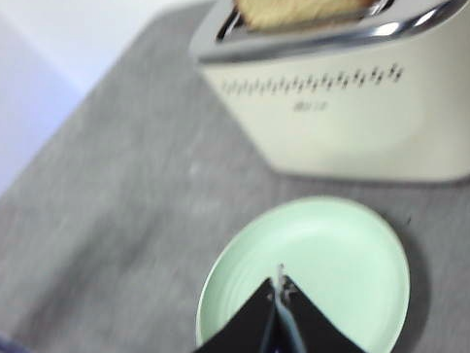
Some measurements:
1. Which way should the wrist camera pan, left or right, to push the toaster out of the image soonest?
left
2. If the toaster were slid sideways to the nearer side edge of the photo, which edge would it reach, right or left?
right
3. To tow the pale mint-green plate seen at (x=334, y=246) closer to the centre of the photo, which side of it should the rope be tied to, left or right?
left
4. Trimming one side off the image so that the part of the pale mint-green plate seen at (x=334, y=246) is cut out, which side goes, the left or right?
right
